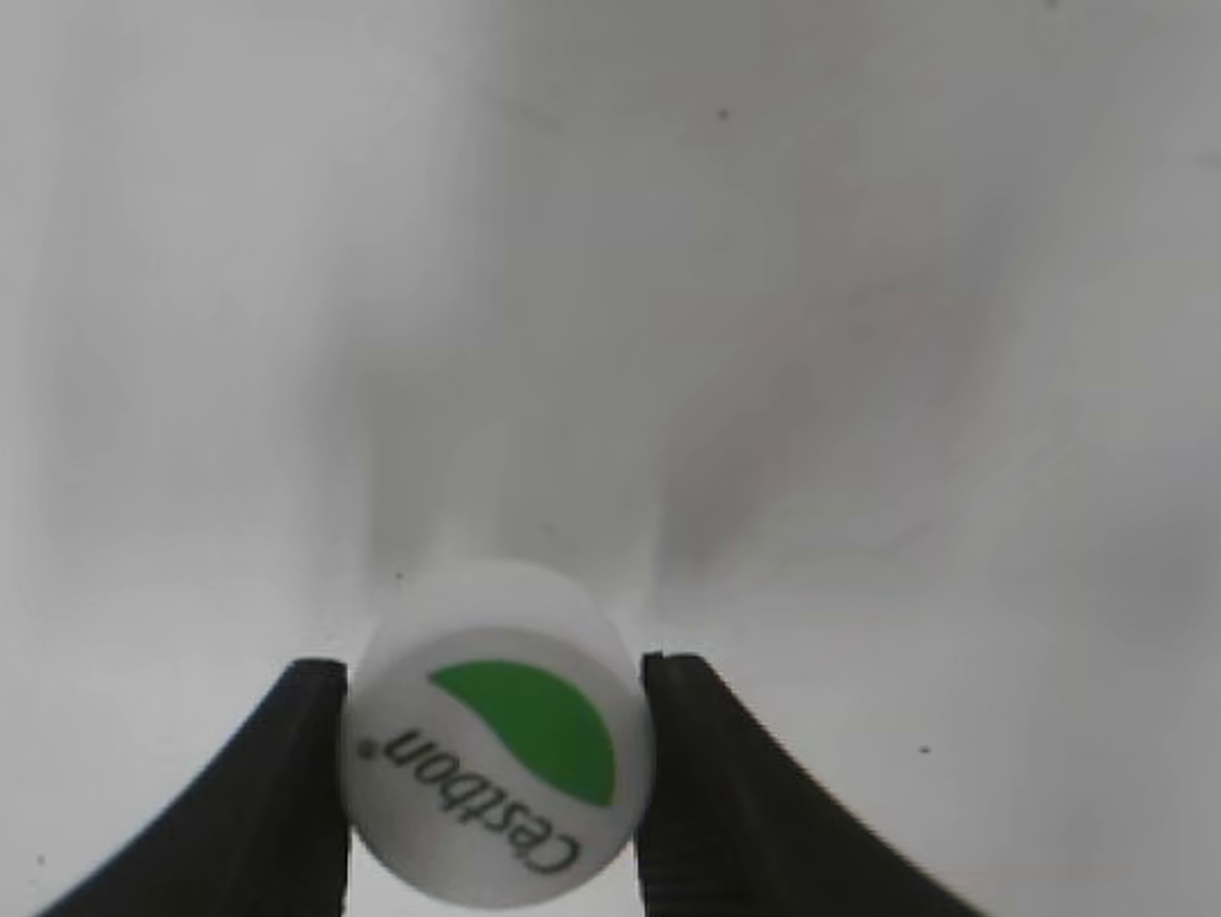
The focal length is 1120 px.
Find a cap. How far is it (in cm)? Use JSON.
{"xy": [499, 767], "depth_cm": 10.5}
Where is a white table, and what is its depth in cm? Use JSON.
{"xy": [117, 344], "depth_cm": 13.5}
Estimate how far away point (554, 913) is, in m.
0.153
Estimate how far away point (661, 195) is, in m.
0.127
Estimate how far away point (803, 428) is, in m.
0.133
